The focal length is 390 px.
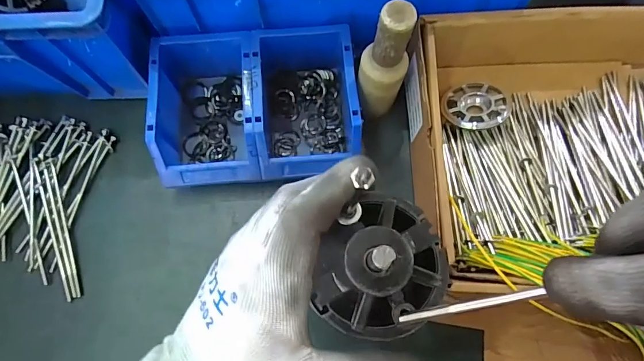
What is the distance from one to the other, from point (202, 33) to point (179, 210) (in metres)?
0.20

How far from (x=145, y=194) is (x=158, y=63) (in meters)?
0.15

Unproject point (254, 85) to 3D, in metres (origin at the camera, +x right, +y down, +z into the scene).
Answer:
(-0.069, -0.098, 0.400)

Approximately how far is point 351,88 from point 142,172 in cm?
26.2

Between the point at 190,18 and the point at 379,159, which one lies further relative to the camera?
the point at 379,159

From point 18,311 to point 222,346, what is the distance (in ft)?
1.22

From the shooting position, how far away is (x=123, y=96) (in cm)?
47.2

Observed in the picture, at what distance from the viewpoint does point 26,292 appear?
0.41 meters

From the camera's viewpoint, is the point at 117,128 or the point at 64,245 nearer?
the point at 64,245

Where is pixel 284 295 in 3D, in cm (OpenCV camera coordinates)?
(-1.7, 5.1, 17.1)

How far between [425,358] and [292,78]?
34.5 cm

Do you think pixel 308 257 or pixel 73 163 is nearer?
pixel 308 257

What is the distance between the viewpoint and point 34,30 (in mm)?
340

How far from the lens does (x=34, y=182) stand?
0.43 meters

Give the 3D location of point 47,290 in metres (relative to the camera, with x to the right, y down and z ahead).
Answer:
(-0.291, 0.117, 0.405)

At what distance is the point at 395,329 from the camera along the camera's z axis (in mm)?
186

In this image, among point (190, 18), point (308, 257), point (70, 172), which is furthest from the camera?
point (70, 172)

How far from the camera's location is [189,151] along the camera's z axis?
1.480ft

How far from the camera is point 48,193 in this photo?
0.43 meters

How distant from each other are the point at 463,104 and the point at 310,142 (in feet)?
0.58

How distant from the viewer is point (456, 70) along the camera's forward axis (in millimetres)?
470

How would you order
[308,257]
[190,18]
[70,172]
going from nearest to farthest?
[308,257] → [190,18] → [70,172]

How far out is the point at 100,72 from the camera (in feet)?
1.40
